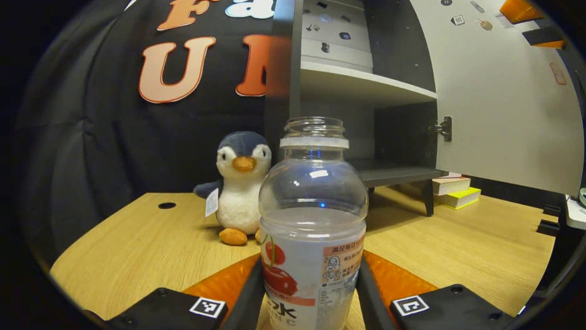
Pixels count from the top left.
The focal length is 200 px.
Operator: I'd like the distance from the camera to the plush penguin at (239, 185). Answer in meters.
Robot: 0.34 meters
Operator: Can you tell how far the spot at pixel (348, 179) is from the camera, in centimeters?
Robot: 10 centimeters
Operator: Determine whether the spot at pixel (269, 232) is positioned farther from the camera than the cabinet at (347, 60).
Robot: nope
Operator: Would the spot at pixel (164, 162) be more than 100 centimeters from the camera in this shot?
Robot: nope
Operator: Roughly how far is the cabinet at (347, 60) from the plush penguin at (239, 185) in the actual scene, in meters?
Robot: 0.53 meters
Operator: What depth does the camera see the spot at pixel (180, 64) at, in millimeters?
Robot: 558 millimeters
